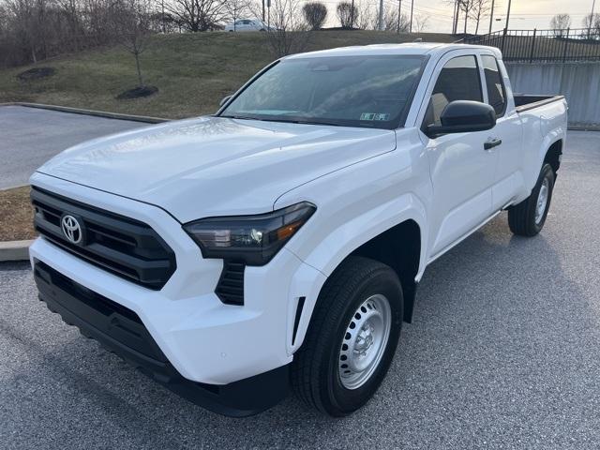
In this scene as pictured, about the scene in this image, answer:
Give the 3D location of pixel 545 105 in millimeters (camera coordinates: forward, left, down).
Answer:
(5184, -2508, -1223)

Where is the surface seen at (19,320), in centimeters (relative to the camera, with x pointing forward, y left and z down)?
(368, 204, 69)

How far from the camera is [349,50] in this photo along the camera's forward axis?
3.98 metres

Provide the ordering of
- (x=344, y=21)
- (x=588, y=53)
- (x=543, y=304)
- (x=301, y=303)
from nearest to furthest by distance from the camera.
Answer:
(x=301, y=303)
(x=543, y=304)
(x=588, y=53)
(x=344, y=21)

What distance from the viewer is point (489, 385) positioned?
9.69 ft

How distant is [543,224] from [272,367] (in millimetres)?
4703

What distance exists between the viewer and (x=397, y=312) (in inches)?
111

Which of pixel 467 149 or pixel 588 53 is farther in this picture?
pixel 588 53

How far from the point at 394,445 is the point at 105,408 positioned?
1.56 m

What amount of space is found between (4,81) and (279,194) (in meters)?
26.4

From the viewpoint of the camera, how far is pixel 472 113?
2.89 m

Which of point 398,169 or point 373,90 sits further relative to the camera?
point 373,90

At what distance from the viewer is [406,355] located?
10.8 ft

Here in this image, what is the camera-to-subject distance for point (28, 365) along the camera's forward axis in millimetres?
3158

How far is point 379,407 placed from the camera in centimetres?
280

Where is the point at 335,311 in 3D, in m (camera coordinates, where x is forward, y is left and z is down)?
(2.31, -0.16, 0.40)

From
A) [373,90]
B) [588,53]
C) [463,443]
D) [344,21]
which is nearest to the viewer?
[463,443]

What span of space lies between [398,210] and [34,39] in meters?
30.5

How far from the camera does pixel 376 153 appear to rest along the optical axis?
267 centimetres

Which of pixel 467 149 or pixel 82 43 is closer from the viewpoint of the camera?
pixel 467 149

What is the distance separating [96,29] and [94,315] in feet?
104

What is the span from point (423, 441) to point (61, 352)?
231 cm

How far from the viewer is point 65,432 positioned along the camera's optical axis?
261cm
